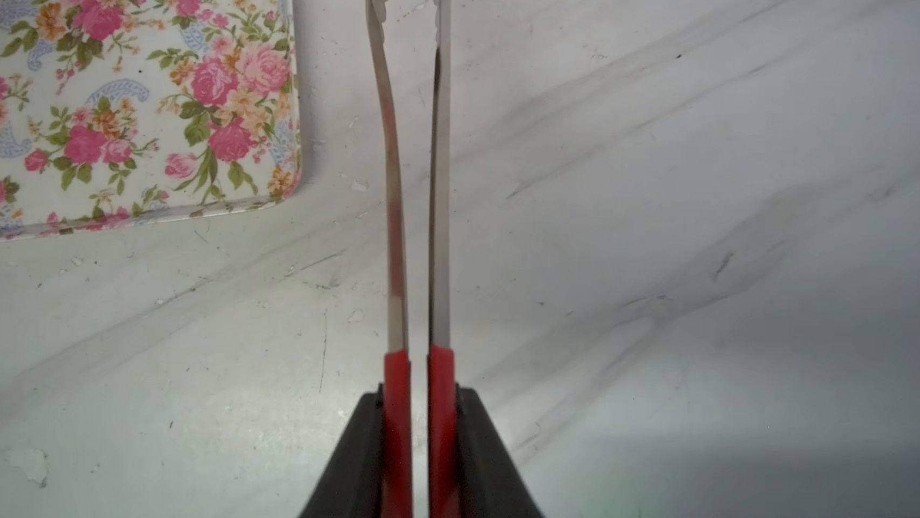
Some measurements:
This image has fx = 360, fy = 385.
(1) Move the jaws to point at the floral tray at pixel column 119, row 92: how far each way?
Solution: Left 19.4 cm, then up 4.5 cm.
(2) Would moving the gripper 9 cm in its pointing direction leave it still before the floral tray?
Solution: Yes.
